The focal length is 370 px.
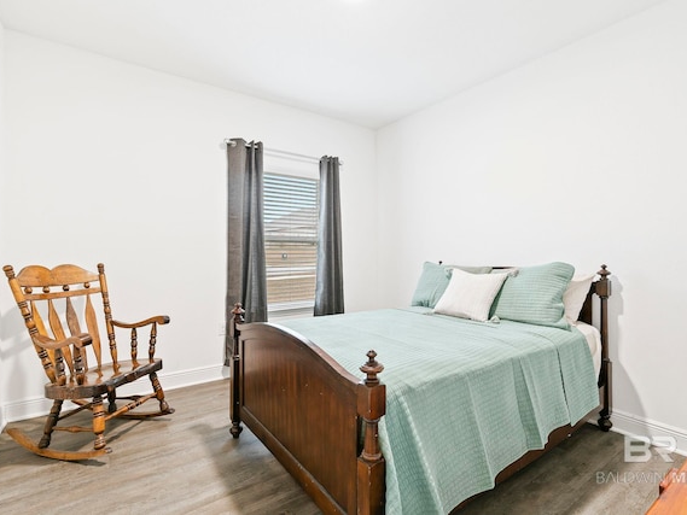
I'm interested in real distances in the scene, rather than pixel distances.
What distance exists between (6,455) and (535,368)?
290 centimetres

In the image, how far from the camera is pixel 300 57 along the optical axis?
2.87m

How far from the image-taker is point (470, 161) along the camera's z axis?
11.0ft

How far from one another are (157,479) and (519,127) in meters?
3.38

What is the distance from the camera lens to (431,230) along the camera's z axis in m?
3.72

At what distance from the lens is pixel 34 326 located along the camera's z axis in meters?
2.15

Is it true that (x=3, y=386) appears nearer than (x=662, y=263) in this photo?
No

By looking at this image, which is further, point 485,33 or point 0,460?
point 485,33

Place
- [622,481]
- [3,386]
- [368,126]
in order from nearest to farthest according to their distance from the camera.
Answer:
[622,481], [3,386], [368,126]

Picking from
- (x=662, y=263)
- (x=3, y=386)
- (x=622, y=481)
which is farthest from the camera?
(x=3, y=386)

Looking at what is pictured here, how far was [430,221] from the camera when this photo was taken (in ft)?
12.3

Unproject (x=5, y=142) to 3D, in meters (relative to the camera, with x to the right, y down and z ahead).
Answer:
(-2.27, -0.77, 2.60)

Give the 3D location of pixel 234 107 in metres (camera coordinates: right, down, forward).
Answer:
(-1.00, -1.39, 3.49)

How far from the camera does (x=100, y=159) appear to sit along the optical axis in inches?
114

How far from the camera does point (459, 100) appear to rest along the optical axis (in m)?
3.43

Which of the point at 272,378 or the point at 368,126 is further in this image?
the point at 368,126

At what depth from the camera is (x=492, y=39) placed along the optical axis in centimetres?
256

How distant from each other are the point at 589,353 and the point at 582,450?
556mm

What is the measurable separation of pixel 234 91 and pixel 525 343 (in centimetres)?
320

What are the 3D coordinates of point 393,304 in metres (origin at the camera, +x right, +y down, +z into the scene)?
(0.57, 0.54, 4.20)

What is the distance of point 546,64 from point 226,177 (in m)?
2.80

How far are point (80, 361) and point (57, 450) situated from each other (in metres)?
0.58

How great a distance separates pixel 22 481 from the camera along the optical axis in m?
1.90
